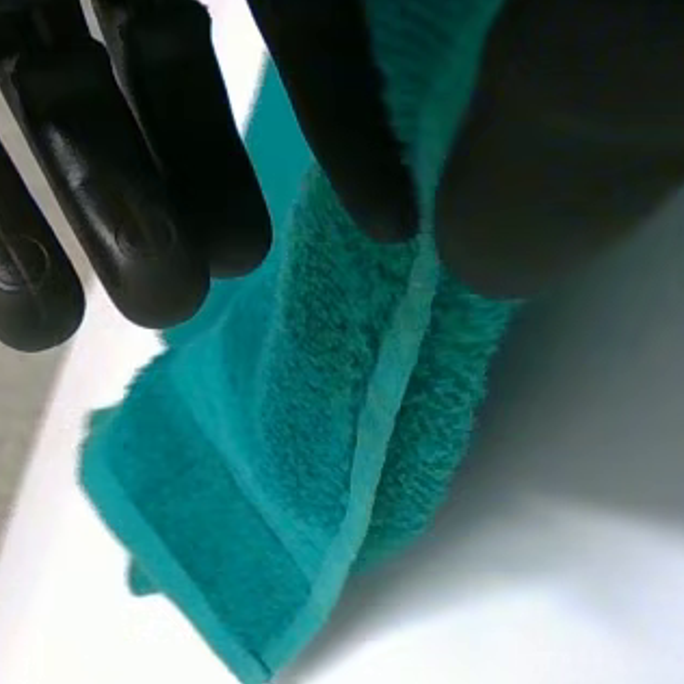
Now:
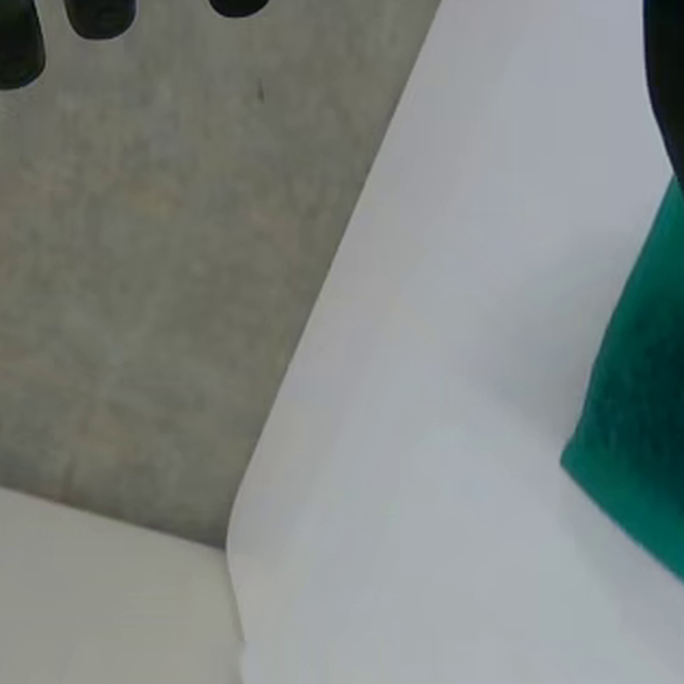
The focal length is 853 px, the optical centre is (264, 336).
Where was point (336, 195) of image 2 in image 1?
[20, 425]
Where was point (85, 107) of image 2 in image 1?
out of view
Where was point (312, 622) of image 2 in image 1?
out of view
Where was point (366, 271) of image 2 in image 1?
[42, 504]
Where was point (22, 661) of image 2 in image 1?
out of view
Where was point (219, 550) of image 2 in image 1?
out of view
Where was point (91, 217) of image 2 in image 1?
out of view
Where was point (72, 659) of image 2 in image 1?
out of view
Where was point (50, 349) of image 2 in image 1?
out of view
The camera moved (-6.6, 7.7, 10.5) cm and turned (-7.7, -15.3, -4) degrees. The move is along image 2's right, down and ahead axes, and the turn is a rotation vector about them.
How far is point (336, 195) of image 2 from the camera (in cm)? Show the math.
Match in image 1: (20, 425)
Lens distortion: small
Corrected for the turn = (20, 425) rotated by (7.7, 15.3, 4) degrees = (253, 300)
Parallax in y = 300 - 195 = 105 px
Pixels from centre = 300 - 336 = -36 px
Depth = (focal length * move down - pixels from centre * move ahead) / parallax = (853 * 7.7 - (-36) * 10.5) / 105 = (6568.1 - (-378)) / 105 = 6946.1 / 105 = 66.2 cm
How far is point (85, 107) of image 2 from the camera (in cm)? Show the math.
Match in image 1: out of view, so can't triangulate
Estimated depth: about 61.5 cm
